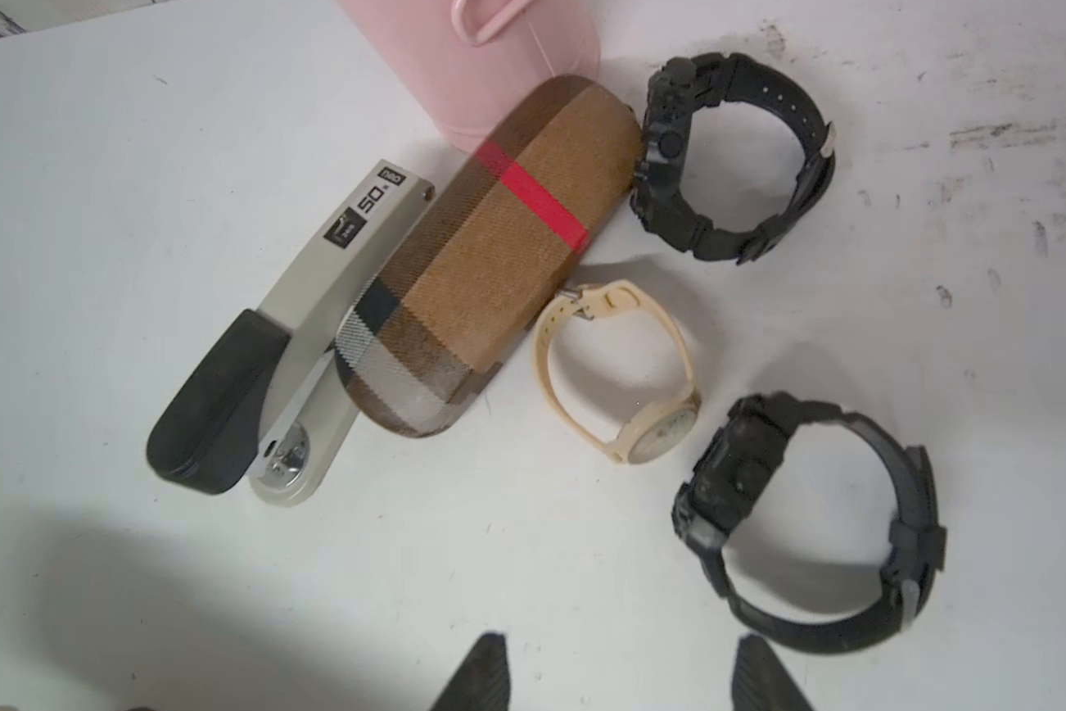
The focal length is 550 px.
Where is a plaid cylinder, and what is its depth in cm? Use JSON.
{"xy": [483, 262], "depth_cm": 21.5}
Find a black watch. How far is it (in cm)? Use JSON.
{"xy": [745, 453], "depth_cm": 16.5}
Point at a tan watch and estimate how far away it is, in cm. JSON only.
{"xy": [663, 423], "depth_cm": 19.2}
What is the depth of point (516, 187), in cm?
21.7
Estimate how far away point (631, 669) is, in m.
0.204
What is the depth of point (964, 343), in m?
0.203
